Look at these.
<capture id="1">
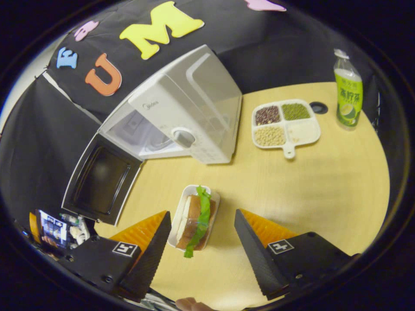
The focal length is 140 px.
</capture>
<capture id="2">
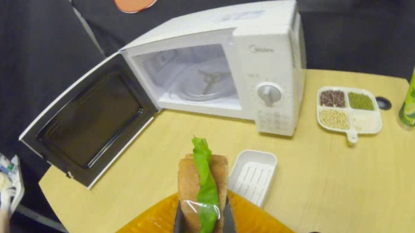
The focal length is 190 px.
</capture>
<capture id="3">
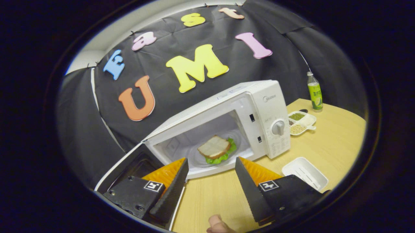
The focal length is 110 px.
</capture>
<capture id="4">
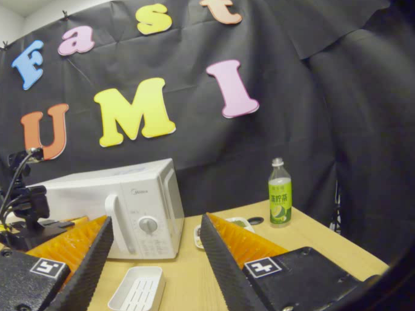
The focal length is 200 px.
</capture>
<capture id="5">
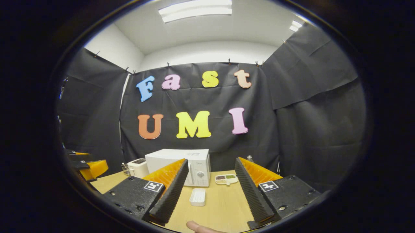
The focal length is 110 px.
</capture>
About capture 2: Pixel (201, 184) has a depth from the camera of 126 millimetres.
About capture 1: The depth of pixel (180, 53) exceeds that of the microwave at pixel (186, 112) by 238 millimetres.
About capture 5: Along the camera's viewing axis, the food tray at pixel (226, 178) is 659 millimetres out.
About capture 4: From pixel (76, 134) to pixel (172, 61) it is 605 millimetres.
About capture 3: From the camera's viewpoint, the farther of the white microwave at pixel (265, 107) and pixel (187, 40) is pixel (187, 40).
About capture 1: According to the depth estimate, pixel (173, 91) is 172 millimetres from the camera.
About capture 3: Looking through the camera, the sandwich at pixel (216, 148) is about 358 millimetres away.
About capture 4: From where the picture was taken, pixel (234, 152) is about 821 millimetres away.
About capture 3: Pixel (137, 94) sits 579 millimetres from the camera.
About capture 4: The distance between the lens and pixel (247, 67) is 816 millimetres.
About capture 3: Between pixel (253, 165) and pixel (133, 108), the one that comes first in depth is pixel (253, 165).
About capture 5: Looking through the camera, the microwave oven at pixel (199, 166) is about 560 millimetres away.
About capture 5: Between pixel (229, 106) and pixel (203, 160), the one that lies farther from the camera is pixel (229, 106).
